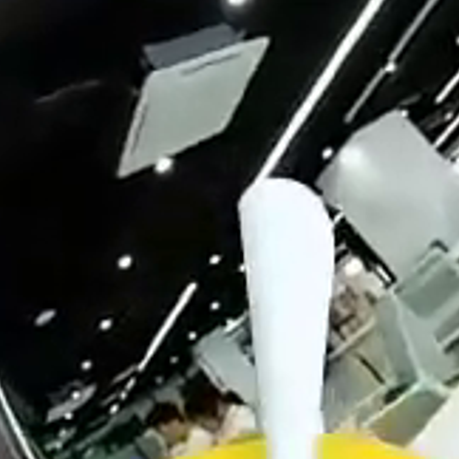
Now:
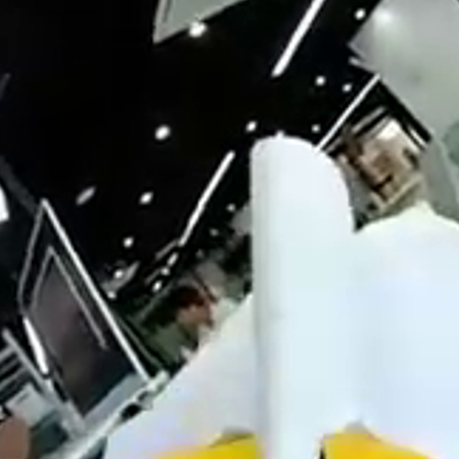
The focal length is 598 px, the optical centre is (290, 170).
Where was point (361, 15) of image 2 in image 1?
[328, 154]
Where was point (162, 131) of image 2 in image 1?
[125, 261]
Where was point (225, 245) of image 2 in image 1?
[185, 373]
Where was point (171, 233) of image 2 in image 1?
[130, 358]
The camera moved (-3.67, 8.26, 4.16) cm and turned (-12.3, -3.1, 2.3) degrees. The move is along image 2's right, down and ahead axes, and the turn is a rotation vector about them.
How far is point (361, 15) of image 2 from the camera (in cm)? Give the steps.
In image 1: (328, 154)
Lens distortion: small
Corrected for the turn = (328, 154) rotated by (12.3, 3.1, -2.3) degrees = (359, 20)
Shift in y = 20 - 15 = 5 px, too small to triangulate
Estimated depth ≈ 546.7 cm
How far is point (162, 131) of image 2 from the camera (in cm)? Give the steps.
In image 1: (125, 261)
Lens distortion: too large to triangulate
Estimated depth ≈ 531.7 cm
